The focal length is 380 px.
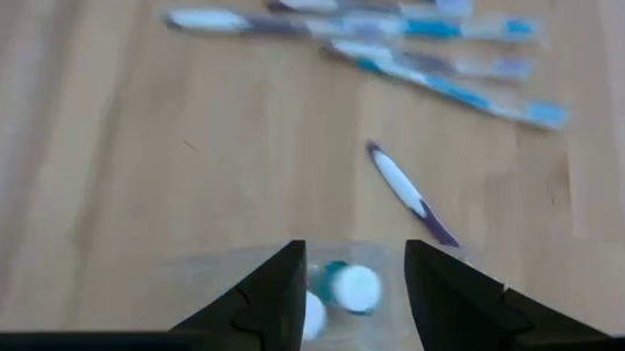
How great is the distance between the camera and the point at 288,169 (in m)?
0.294

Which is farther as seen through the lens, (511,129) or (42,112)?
(511,129)

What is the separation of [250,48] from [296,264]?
26.8 centimetres

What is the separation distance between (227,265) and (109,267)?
0.081m

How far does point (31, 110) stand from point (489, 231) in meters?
0.364

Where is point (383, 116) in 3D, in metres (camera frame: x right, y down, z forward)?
(0.059, -0.048, 0.314)

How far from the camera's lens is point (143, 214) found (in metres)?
0.274

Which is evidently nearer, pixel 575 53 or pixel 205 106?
pixel 205 106

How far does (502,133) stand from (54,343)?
346mm

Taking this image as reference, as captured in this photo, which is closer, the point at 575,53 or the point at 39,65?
the point at 39,65

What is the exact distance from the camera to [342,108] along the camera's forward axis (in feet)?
1.023

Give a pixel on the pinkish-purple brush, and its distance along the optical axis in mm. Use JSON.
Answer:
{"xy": [408, 196], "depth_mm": 295}

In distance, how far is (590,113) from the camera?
33.6cm

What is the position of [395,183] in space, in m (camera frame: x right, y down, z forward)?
(0.065, 0.007, 0.298)

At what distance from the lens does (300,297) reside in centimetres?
8.6

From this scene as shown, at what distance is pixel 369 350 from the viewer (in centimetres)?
26.6

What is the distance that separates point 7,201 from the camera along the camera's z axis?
26.7 centimetres

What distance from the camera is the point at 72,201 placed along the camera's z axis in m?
0.271
